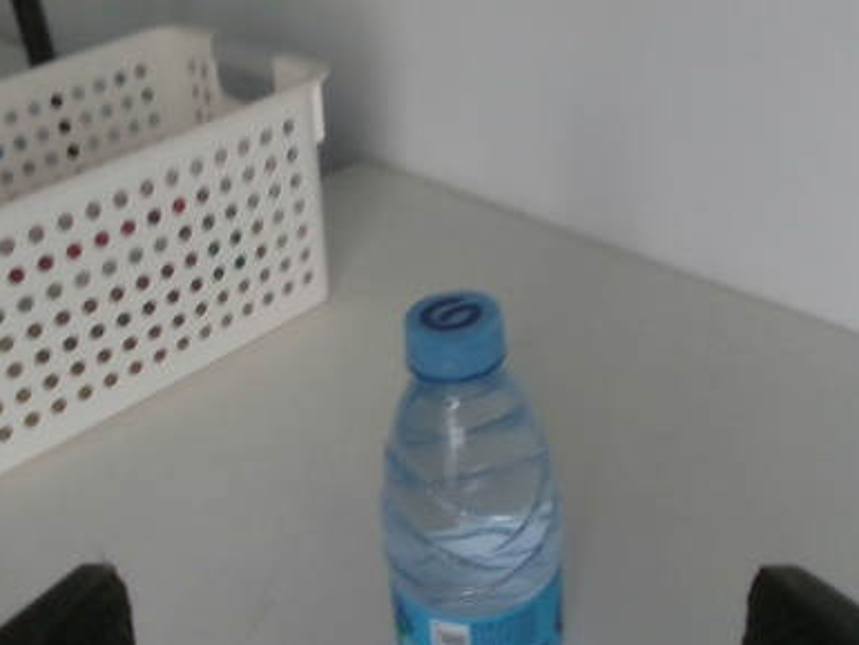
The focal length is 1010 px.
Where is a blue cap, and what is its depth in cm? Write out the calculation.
Location: (456, 320)
Edge pixels: (407, 339), (503, 332)
Apparent size = sqrt((503 - 407)^2 + (339 - 332)^2) = 96 px
Physical size ≈ 3.2 cm
Distance = focal length * physical size / apparent size = 1010 * 3.2 / 96 = 33.7 cm
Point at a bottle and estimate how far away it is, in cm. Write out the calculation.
Location: (469, 483)
Edge pixels: (382, 505), (558, 505)
Apparent size = 558 - 382 = 176 px
Physical size ≈ 6.4 cm
Distance = focal length * physical size / apparent size = 1010 * 6.4 / 176 = 36.7 cm
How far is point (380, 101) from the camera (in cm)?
78.6
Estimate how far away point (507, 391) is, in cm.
34.4
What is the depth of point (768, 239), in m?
0.59
